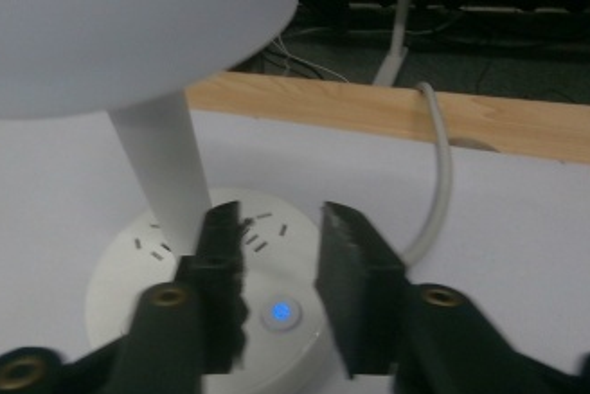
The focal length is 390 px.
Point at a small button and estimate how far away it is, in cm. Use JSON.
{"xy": [281, 313], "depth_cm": 15.9}
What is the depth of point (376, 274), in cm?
7.3
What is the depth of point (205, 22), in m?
0.068
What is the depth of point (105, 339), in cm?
16.4
